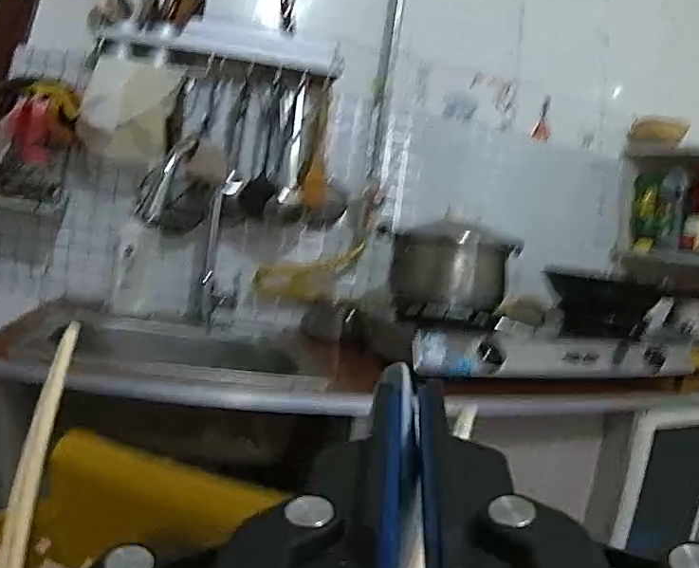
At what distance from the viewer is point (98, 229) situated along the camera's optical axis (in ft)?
4.253

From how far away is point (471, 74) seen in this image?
1502 mm

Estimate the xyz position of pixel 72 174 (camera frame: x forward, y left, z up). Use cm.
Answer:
(126.6, 66.5, 24.8)

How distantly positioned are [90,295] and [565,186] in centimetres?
133.4

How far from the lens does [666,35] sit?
1687 mm

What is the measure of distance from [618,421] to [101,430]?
3.177ft

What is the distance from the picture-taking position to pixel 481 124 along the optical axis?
1526 millimetres

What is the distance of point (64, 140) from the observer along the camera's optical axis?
119.5cm

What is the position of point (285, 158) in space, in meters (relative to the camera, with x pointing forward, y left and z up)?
(1.288, 0.145, 0.279)

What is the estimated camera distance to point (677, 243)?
1.532 m

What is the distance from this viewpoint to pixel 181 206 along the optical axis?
1.281m

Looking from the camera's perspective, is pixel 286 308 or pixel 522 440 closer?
pixel 522 440

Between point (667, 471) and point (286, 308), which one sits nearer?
point (667, 471)

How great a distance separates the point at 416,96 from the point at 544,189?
1.533ft

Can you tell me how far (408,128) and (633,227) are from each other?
0.792 metres

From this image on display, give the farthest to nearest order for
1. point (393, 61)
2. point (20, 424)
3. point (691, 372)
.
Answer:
point (393, 61) > point (691, 372) > point (20, 424)

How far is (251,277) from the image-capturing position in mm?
1349

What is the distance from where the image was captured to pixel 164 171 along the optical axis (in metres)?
1.031

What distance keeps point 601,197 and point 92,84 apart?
144.6 cm

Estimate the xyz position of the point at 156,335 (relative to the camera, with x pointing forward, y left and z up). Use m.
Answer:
(1.131, 0.390, -0.106)

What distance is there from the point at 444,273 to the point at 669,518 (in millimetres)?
788

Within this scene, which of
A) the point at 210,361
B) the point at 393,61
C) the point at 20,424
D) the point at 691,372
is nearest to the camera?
the point at 20,424

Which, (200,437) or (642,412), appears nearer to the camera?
(200,437)
